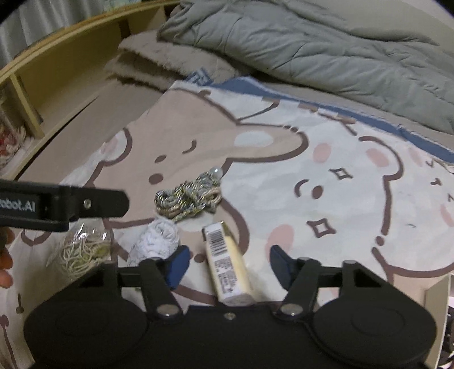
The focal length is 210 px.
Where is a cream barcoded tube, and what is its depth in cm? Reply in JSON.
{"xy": [226, 263], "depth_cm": 17.3}
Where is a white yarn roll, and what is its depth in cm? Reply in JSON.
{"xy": [159, 241], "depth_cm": 21.2}
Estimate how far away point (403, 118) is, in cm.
40.4
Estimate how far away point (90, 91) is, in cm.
60.2
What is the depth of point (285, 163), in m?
0.310
